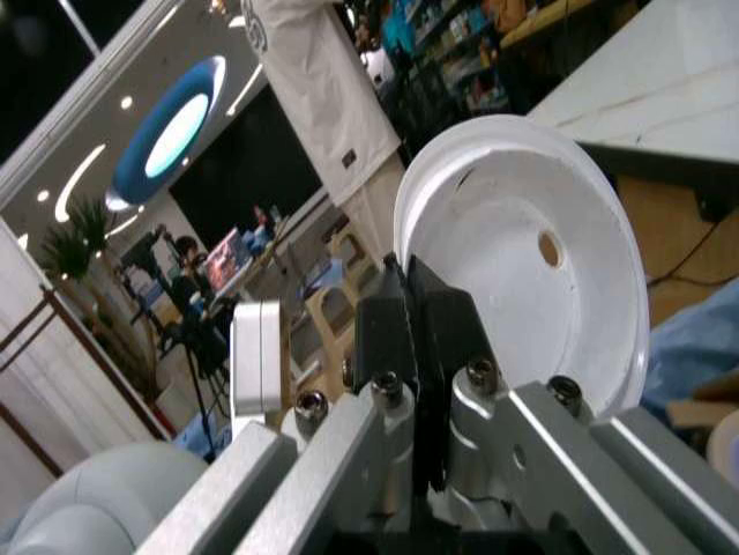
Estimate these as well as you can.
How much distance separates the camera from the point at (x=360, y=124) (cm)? 119.2cm
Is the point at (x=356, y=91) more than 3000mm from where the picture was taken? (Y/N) N
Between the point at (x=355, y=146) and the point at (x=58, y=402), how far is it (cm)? 258.6cm
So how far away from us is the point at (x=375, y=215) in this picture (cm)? 129.2cm
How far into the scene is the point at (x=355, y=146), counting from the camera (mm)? 1208mm
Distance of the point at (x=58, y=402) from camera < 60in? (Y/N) N
